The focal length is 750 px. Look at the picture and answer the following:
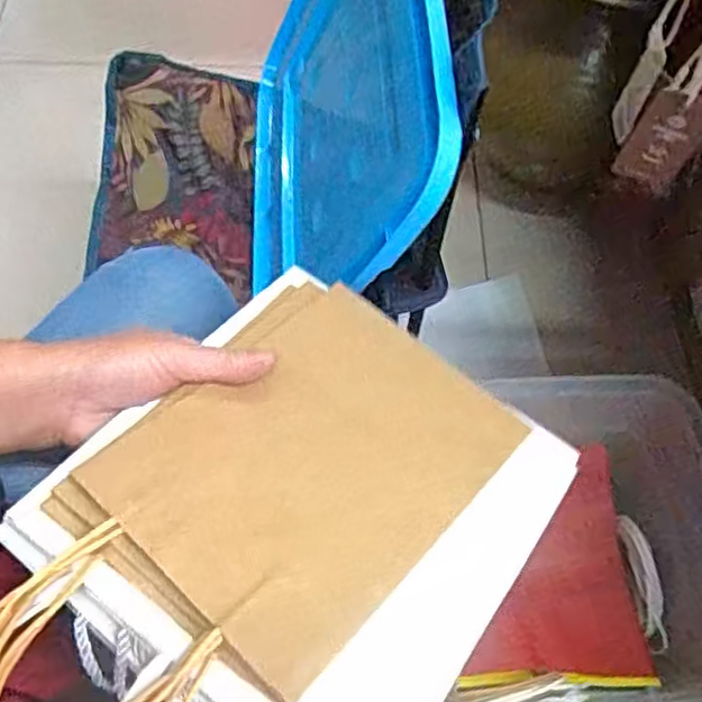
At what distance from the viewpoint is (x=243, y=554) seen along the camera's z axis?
0.35 metres

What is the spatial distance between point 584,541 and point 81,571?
62.7 cm

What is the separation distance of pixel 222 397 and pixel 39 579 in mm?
133

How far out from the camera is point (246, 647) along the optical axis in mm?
320

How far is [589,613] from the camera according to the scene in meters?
0.78

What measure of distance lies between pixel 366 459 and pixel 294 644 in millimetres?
108

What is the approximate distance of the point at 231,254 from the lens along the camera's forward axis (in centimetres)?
78.6

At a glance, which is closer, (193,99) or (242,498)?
(242,498)

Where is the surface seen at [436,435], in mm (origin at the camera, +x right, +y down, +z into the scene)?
(47, 47, 418)

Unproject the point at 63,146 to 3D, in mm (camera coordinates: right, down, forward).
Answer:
(-482, -342, 1226)

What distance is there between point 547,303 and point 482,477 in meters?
0.77

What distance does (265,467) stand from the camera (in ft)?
1.26

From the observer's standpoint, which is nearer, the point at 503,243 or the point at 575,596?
the point at 575,596

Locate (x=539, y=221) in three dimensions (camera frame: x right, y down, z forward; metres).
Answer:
(0.276, -0.189, 1.120)

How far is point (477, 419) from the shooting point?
0.43m

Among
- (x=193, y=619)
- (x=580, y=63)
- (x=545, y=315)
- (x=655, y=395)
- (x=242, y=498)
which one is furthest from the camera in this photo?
(x=545, y=315)

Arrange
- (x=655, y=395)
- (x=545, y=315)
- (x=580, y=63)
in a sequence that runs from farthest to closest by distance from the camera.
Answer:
(x=545, y=315) → (x=580, y=63) → (x=655, y=395)

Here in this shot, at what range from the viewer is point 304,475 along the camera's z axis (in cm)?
38.7

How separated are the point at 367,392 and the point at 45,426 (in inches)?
6.95

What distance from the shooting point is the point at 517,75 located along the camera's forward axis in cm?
100.7

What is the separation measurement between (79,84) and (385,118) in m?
0.88

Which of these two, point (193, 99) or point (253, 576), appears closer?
point (253, 576)

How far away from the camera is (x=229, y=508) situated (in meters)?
0.36
